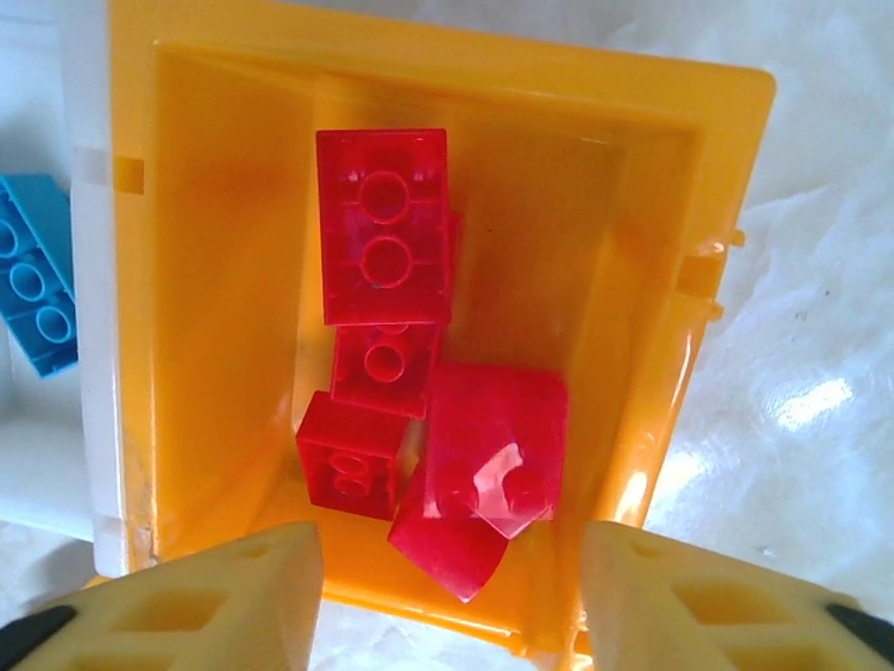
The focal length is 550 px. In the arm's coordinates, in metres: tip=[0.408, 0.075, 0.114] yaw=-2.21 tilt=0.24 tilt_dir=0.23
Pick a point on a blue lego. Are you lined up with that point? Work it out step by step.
Blue lego: pixel (35, 273)
Going straight down, the gripper lands at: (493, 396)
Error right in the picture ≈ -0.156 m
Error up in the picture ≈ 0.030 m
Picture right, in the arm's axes = (cos(yaw), sin(yaw)) = (cos(-2.21), sin(-2.21)) = (-0.597, -0.803)
Picture up, in the arm's axes = (-sin(yaw), cos(yaw)) = (0.803, -0.597)
Move = error right × picture right + error up × picture up = -0.156 × (-0.597, -0.803) + 0.030 × (0.803, -0.597) = (0.117, 0.107) m
New position = tip + move = (0.408, 0.075) + (0.117, 0.107) = (0.525, 0.182) m
Length of the move = √(0.117² + 0.107²) = 0.159 m
Lined up (within 0.02 m)? 0.159 ≥ 0.02, so no
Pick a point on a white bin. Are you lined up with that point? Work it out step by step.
White bin: pixel (91, 350)
Going straight down, the gripper lands at: (493, 396)
Error right in the picture ≈ -0.088 m
Error up in the picture ≈ 0.023 m
Picture right, in the arm's axes = (cos(yaw), sin(yaw)) = (cos(-2.21), sin(-2.21)) = (-0.597, -0.803)
Picture up, in the arm's axes = (-sin(yaw), cos(yaw)) = (0.803, -0.597)
Move = error right × picture right + error up × picture up = -0.088 × (-0.597, -0.803) + 0.023 × (0.803, -0.597) = (0.071, 0.057) m
New position = tip + move = (0.408, 0.075) + (0.071, 0.057) = (0.479, 0.132) m
Length of the move = √(0.071² + 0.057²) = 0.091 m
Lined up (within 0.02 m)? 0.091 ≥ 0.02, so no
